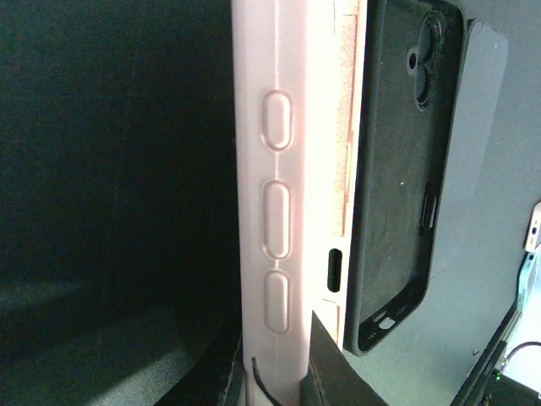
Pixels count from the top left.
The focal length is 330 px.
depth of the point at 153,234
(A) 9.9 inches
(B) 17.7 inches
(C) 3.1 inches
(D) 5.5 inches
(C) 3.1 inches
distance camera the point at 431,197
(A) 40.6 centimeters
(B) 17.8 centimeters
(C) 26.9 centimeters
(B) 17.8 centimeters
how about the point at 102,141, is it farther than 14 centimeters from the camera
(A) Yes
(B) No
(B) No
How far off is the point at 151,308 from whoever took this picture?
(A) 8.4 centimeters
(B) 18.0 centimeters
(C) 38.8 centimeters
(A) 8.4 centimeters
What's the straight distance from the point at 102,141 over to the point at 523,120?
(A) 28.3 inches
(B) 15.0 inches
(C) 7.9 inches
(B) 15.0 inches
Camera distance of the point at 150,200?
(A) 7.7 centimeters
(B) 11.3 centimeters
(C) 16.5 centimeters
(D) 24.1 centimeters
(A) 7.7 centimeters
